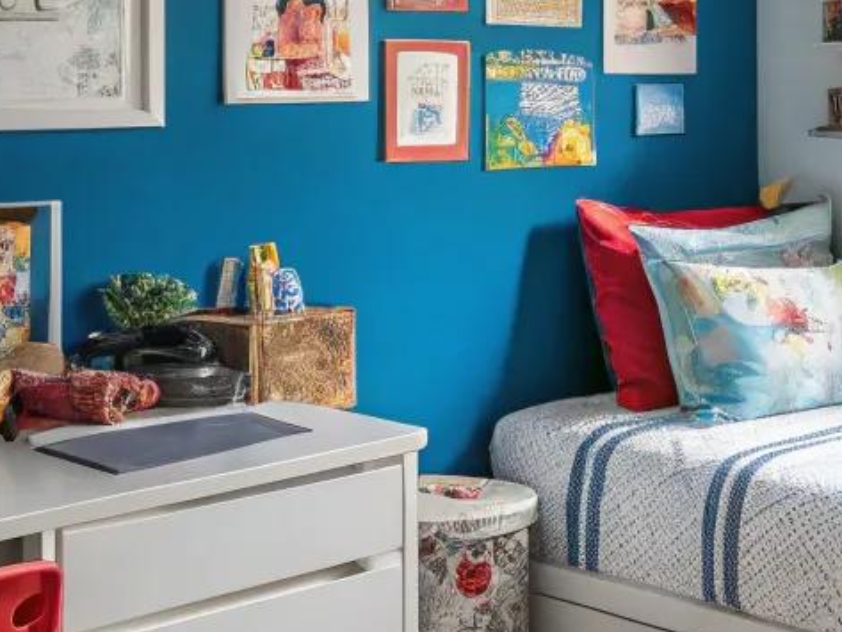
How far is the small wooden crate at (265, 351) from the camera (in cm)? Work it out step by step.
Opposite edges: (192, 325), (356, 325)
Actual span ≈ 26.5 cm
Apparent span = 356 - 192 = 164 px
Focal length ≈ 1740 px
Distance = focal length · actual span / apparent span = 1740 · 26.5 / 164 = 281.2 cm
